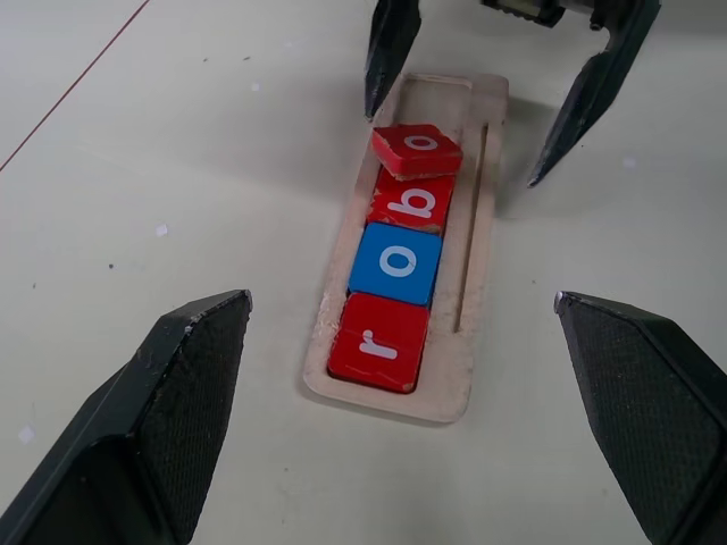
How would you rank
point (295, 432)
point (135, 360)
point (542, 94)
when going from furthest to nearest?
point (542, 94)
point (295, 432)
point (135, 360)

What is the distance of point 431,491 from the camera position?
0.465 feet

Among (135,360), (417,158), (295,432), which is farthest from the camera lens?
(417,158)

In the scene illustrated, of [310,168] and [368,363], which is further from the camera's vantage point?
[310,168]

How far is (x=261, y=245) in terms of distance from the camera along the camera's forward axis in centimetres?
18.6

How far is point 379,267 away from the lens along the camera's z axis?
0.17 metres

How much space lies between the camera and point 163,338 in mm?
72

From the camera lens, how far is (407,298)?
0.17 meters

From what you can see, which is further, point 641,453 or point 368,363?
point 368,363

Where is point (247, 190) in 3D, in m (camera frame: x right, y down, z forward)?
(-0.052, -0.037, 0.199)

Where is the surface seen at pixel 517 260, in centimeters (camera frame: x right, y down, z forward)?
(6.1, -0.5, 17.7)

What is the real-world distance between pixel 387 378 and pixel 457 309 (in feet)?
0.12

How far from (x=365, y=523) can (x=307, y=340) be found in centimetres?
6.4

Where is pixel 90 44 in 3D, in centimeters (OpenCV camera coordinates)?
(-15.6, -13.1, 25.2)

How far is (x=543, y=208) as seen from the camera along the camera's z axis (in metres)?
0.19

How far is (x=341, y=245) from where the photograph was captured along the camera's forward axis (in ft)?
0.60

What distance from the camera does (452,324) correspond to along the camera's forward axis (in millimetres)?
164

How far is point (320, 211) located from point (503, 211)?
0.08 meters

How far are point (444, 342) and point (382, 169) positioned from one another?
0.258 feet

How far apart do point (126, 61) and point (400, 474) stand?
25.2 cm

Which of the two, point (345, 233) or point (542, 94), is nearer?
point (345, 233)

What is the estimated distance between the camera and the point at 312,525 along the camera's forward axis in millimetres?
139

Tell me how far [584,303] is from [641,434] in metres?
0.03
